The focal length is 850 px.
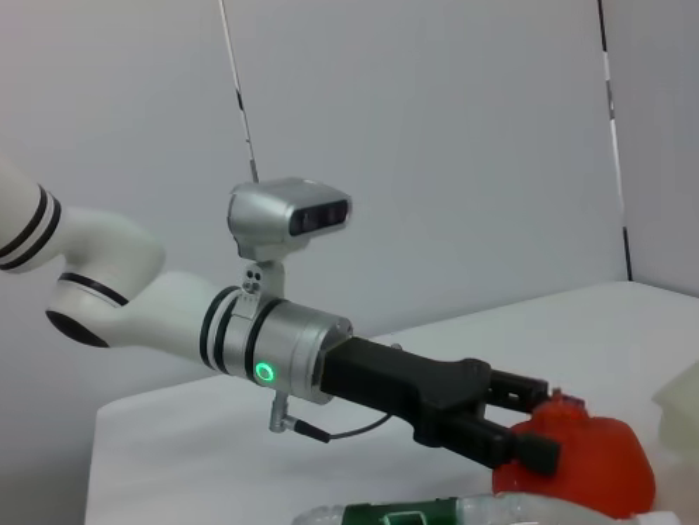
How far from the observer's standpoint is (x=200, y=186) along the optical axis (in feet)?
2.745

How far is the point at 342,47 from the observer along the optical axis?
2.757ft

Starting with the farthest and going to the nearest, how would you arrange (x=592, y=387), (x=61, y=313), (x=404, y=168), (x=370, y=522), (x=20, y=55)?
1. (x=404, y=168)
2. (x=20, y=55)
3. (x=592, y=387)
4. (x=61, y=313)
5. (x=370, y=522)

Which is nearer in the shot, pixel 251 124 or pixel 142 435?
pixel 142 435

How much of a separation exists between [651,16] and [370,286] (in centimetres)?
38.1

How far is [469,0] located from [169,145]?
1.091 ft

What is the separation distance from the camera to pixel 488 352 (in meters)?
0.789

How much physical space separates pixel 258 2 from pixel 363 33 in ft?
0.351

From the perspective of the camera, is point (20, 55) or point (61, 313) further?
point (20, 55)

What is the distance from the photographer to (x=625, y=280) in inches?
37.88

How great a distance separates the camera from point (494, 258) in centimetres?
92.5

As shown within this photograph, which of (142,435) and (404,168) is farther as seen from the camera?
(404,168)

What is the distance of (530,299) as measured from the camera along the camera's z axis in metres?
0.944

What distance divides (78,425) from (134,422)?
115mm

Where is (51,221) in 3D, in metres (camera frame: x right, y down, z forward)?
(-0.180, -0.025, 0.520)

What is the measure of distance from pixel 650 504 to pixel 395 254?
0.492 metres

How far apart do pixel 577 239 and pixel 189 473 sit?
51.9 centimetres

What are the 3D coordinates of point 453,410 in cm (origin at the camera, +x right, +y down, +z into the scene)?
(5.6, 7.9, 45.4)

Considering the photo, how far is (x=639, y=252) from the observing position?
93.3cm

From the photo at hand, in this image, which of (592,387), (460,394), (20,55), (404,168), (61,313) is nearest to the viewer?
(460,394)

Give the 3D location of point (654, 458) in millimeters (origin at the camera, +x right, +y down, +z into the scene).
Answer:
(188, 121, 527)

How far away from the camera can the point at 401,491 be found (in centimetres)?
53.7

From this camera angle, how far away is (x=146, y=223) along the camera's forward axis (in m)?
0.832
